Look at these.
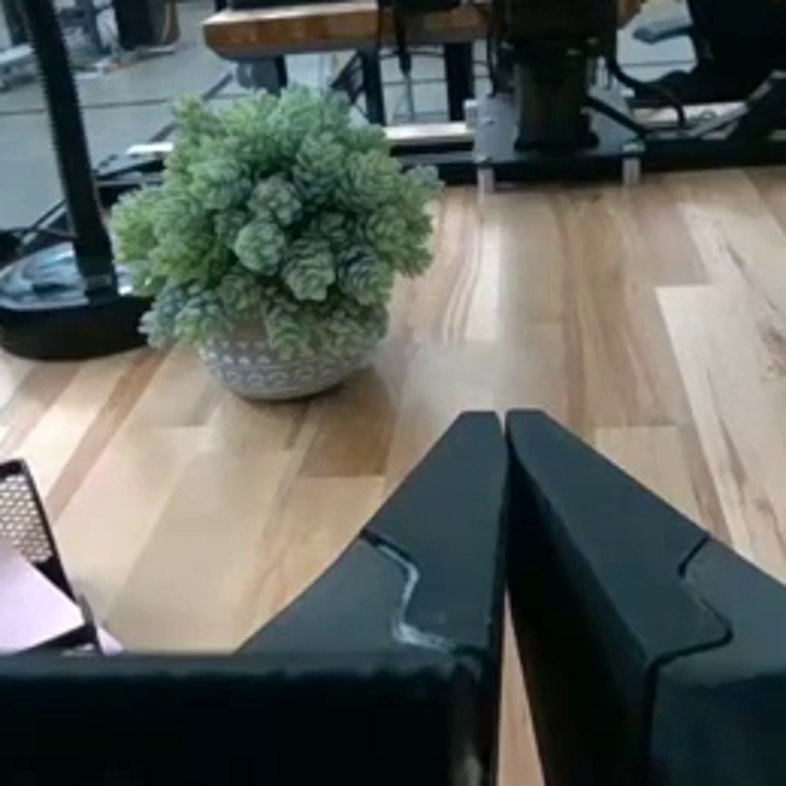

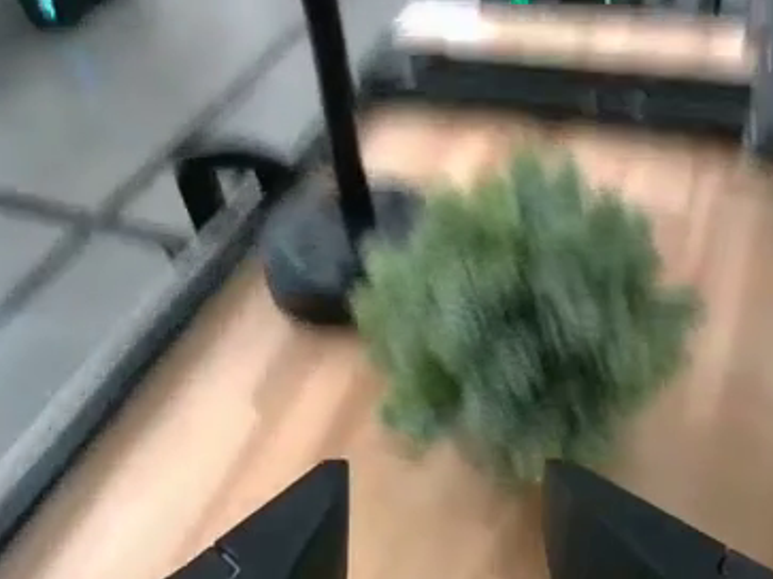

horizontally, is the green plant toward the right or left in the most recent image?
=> Right
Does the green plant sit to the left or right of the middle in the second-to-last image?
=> Left
